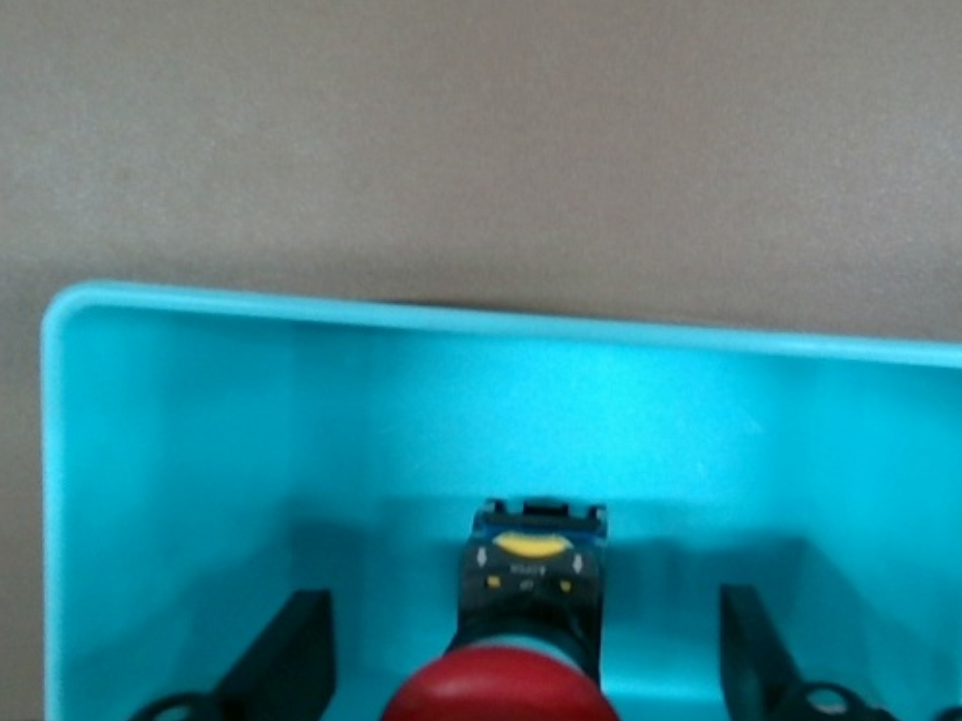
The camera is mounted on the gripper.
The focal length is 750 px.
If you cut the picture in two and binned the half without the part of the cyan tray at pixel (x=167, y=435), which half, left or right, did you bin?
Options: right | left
right
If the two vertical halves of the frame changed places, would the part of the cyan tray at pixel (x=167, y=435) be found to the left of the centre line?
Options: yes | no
no
